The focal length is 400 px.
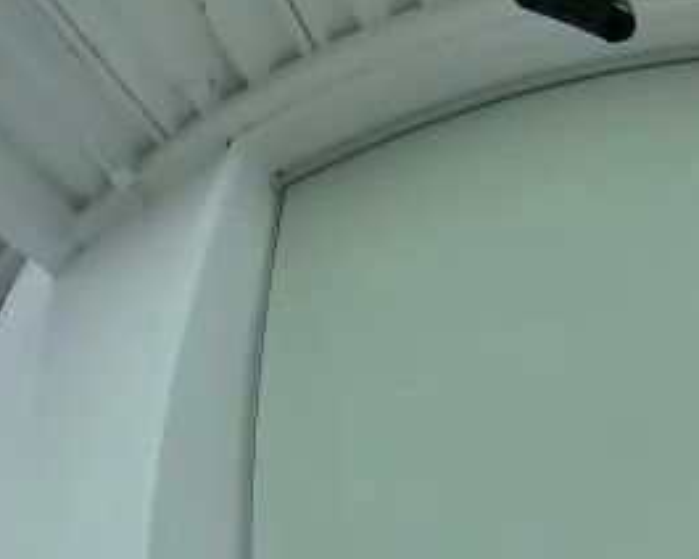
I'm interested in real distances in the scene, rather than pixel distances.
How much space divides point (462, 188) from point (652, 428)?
77.1 cm

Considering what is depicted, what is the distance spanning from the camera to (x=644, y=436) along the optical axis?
44.7 centimetres

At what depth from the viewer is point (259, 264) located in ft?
3.996

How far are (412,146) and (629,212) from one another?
0.748 meters

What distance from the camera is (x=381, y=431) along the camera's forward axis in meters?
0.676

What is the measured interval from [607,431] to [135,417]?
0.849m

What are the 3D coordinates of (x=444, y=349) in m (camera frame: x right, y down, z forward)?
(0.177, 0.126, 0.733)

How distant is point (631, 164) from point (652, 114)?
289 millimetres

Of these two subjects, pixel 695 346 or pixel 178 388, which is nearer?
pixel 695 346

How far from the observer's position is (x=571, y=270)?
72.5 centimetres

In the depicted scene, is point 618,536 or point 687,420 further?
point 687,420

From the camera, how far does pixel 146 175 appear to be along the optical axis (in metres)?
1.718

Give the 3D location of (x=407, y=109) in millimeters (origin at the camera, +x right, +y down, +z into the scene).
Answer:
(185, -612, 1469)

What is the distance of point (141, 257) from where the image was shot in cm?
132.6

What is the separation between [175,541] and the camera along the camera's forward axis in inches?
21.52

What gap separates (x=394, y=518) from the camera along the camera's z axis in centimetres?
55.0

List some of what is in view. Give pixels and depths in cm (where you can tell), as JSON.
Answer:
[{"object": "pale wall", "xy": [597, 346], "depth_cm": 58.7}, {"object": "ceiling", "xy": [125, 3]}]

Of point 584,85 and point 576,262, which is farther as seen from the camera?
point 584,85
